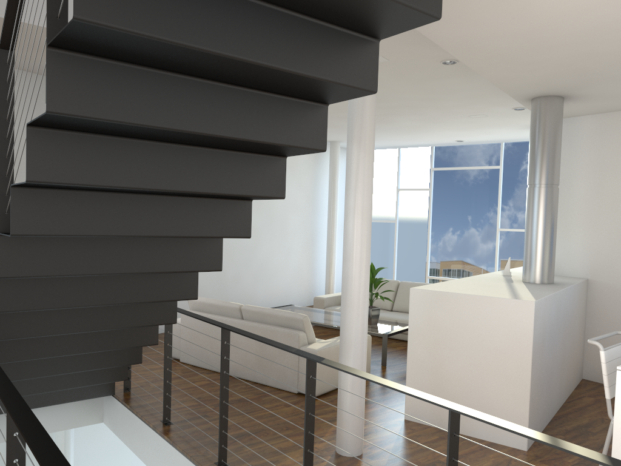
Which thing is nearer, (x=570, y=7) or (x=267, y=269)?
(x=570, y=7)

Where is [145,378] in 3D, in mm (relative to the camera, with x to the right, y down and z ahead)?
(-1262, 1006, 4121)

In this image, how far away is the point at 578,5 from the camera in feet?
7.51

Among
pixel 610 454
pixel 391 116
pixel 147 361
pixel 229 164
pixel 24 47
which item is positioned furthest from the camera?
pixel 391 116

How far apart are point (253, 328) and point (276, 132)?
2.54 metres

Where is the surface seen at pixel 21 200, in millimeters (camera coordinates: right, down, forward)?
(-951, -153, 1769)

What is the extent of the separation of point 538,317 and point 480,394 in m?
0.56

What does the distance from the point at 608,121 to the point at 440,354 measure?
255 cm

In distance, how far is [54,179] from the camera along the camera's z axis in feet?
5.25

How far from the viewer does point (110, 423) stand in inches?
149

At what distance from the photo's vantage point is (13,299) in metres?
2.21

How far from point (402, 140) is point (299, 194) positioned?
1.61 metres

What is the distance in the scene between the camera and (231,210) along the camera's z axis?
88.9 inches

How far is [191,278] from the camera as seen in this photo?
8.85ft

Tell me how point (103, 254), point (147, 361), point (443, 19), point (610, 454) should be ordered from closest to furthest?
point (103, 254) → point (443, 19) → point (610, 454) → point (147, 361)

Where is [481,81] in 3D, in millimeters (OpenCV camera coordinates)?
(1361, -1323, 4286)

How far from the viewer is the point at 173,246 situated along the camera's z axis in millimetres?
2367

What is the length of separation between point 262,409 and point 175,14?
2.76 metres

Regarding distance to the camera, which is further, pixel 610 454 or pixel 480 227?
pixel 480 227

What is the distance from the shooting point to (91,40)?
4.25 feet

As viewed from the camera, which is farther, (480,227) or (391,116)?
(480,227)

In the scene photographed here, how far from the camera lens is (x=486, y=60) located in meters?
3.10

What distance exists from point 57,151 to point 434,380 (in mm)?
2541
